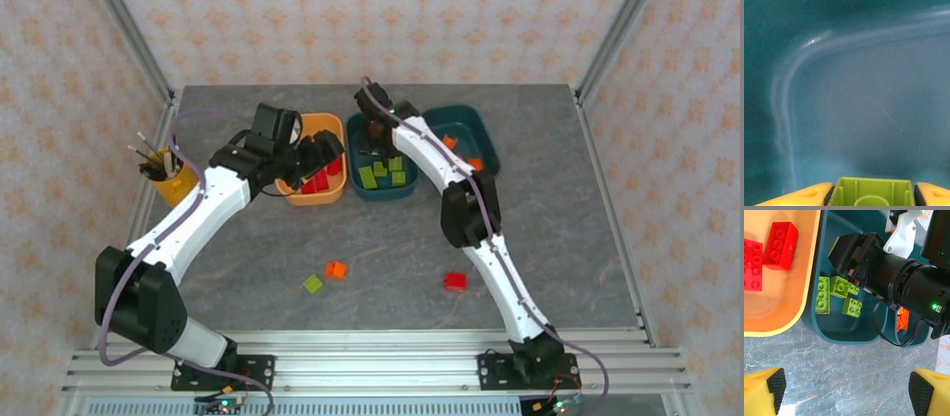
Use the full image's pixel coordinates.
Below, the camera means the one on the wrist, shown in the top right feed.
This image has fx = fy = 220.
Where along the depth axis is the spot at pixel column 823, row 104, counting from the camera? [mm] 120 mm
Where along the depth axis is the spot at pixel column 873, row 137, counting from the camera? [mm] 112 mm
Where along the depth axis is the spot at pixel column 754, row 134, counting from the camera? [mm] 119 mm
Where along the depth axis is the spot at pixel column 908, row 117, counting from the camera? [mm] 106 mm
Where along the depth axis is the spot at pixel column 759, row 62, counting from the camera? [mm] 115 mm
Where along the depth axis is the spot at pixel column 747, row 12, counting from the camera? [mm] 91 mm
